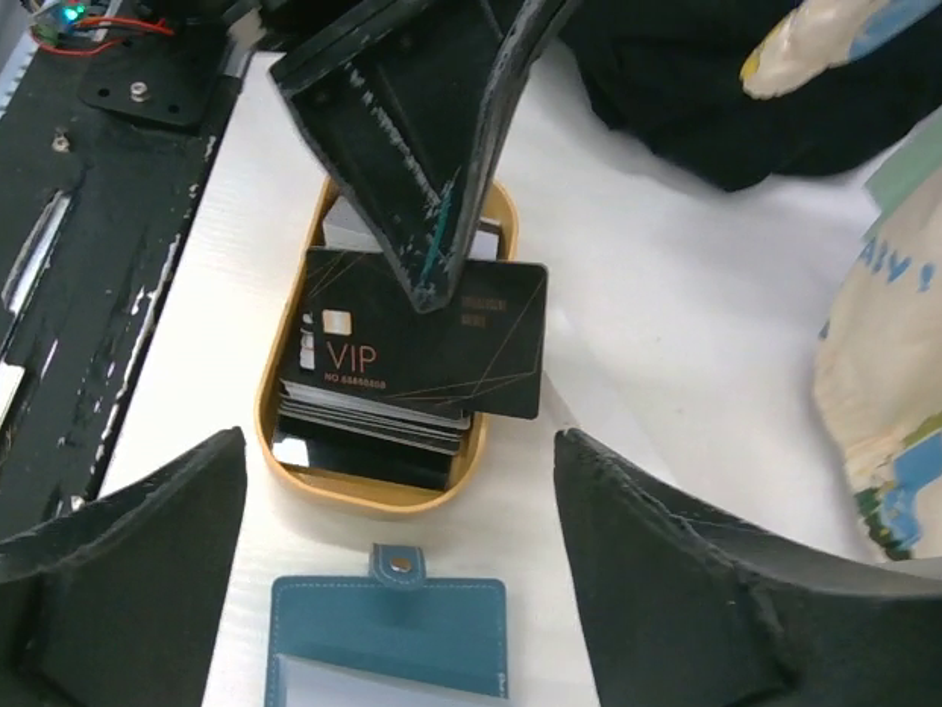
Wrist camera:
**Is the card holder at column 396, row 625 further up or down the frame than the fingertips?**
Down.

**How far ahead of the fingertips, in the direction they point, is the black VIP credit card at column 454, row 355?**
6.2 centimetres.

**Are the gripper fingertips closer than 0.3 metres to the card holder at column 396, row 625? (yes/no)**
Yes.

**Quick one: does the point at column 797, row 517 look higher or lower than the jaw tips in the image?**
Lower.

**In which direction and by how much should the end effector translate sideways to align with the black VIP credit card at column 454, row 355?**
1.8 centimetres right.

